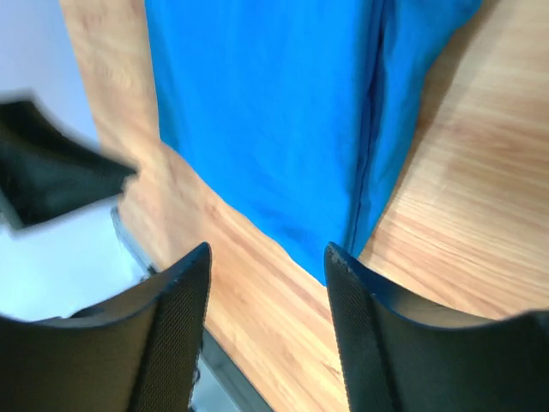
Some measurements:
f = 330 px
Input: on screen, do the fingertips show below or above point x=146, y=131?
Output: below
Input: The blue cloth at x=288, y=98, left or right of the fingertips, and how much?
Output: 0.4 in to the right
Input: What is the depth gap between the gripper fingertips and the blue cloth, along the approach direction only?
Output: 3.1 in
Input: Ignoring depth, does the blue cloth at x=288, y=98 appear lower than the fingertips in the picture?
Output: no
